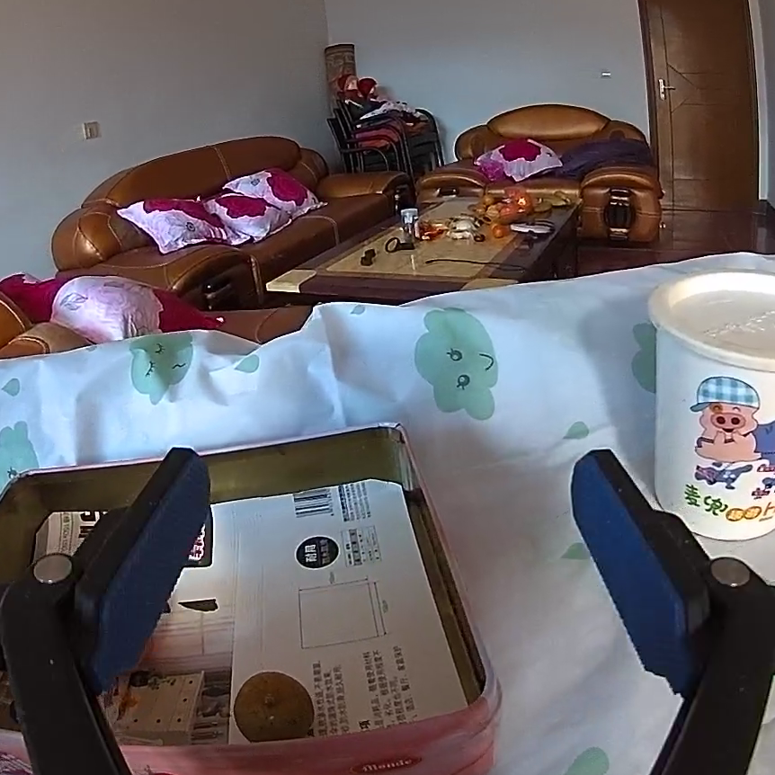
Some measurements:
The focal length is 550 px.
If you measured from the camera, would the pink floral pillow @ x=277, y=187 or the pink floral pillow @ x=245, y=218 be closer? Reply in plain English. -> The pink floral pillow @ x=245, y=218, it seems.
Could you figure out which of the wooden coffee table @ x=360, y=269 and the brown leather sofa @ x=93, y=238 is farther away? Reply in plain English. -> The brown leather sofa is farther.
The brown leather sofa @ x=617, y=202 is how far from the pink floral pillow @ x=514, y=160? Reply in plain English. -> 74.5 centimeters or so.
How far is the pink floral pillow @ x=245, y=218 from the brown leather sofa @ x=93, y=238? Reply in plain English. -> About 76.5 centimeters apart.
